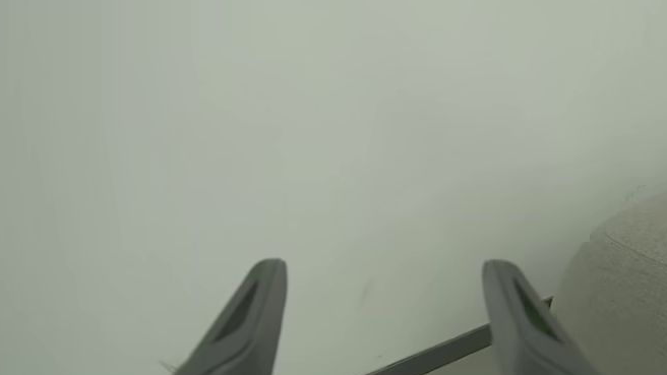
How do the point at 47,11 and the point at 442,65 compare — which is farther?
the point at 442,65

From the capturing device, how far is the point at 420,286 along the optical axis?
77.2 centimetres

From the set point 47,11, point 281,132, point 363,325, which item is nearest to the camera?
point 47,11

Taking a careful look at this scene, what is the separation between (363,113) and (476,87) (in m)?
0.178

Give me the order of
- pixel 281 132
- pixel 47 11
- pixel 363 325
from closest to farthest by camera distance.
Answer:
pixel 47 11 < pixel 281 132 < pixel 363 325

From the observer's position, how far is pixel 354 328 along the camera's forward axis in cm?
74.5

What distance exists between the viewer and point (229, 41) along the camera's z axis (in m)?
0.572

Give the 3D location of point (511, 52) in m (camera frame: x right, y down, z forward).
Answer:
(0.257, -0.196, 0.708)

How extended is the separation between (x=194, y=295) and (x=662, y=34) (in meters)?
0.845

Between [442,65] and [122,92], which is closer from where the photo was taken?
[122,92]

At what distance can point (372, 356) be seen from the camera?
774mm

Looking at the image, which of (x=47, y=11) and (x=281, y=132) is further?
(x=281, y=132)

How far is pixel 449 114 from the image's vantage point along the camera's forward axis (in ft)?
2.302

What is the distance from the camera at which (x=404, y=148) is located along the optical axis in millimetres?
691

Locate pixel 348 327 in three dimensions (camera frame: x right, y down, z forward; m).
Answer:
(0.023, 0.212, 0.740)

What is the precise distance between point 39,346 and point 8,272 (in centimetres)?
9.5

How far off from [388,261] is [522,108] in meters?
0.312

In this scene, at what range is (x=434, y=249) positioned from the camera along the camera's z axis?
0.763 m

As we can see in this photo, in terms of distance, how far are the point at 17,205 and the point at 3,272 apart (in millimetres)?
76

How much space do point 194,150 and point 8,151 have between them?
0.176 m

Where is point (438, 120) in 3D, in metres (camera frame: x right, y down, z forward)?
(0.149, -0.095, 0.697)

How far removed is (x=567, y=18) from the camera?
72.2cm

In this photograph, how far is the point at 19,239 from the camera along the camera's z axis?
1.799 feet
